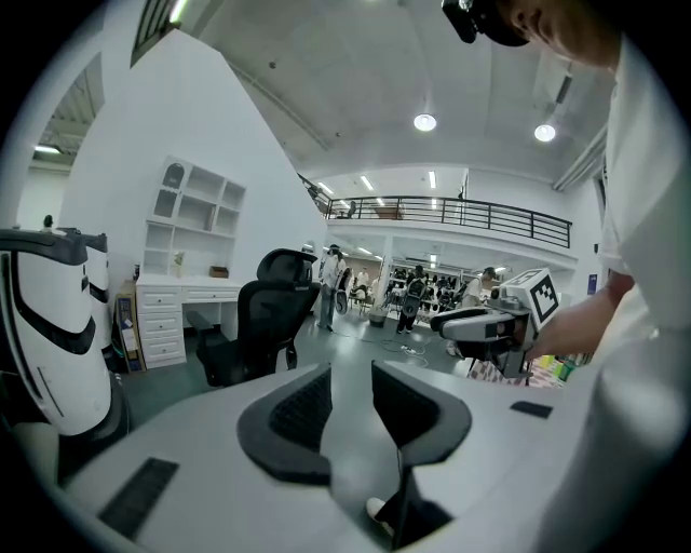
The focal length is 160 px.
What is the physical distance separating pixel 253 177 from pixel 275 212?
590 mm

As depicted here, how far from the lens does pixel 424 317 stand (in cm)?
431.1

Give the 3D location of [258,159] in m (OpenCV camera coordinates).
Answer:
(-1.211, -1.581, 1.759)

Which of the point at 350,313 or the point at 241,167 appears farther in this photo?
the point at 350,313

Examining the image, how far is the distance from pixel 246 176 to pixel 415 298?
11.816 feet

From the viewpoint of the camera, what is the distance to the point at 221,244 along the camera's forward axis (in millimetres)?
1683

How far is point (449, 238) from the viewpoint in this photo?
368.2cm

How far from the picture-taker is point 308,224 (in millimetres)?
2933

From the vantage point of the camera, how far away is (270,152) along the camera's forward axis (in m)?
1.891

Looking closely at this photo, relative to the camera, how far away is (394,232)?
14.570 ft

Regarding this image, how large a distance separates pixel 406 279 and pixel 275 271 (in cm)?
426.6

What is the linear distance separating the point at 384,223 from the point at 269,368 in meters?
4.567

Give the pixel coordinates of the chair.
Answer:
[255,323]

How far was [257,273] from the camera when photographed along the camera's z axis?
2.061ft

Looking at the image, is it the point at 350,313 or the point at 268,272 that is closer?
the point at 268,272

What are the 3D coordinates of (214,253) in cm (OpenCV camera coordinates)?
(-159.8, -27.0, 161.4)

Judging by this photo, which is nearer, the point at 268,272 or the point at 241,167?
the point at 268,272

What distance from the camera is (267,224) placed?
212.2 cm
